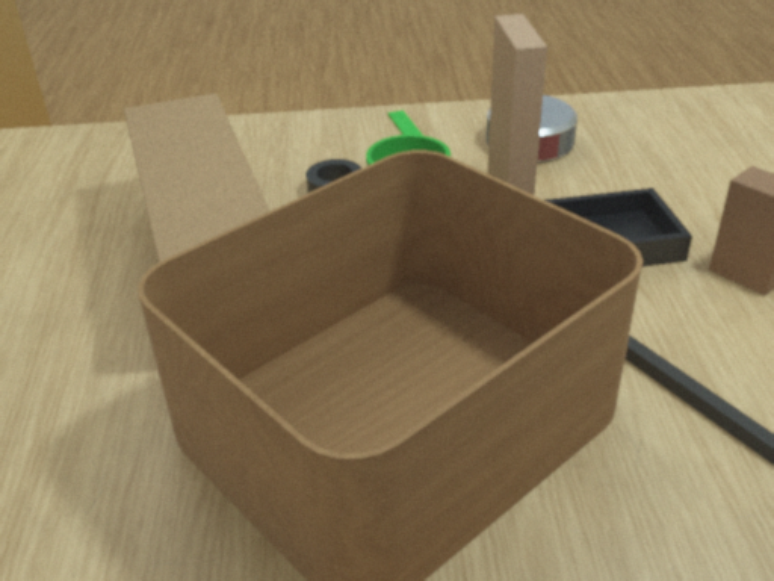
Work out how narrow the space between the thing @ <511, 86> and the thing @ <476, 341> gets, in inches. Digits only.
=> 4.1
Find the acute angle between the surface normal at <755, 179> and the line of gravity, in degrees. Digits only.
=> 1
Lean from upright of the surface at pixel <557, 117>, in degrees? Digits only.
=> 89
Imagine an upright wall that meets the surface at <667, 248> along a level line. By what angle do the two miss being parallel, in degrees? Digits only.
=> 0
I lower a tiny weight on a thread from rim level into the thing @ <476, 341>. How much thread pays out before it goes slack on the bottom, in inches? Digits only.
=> 4.4
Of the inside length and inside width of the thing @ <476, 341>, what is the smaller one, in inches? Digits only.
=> 7.5
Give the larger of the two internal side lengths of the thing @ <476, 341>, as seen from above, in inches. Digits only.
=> 8.9
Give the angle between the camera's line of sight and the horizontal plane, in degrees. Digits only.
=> 37
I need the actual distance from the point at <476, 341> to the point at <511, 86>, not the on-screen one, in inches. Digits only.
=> 7.9
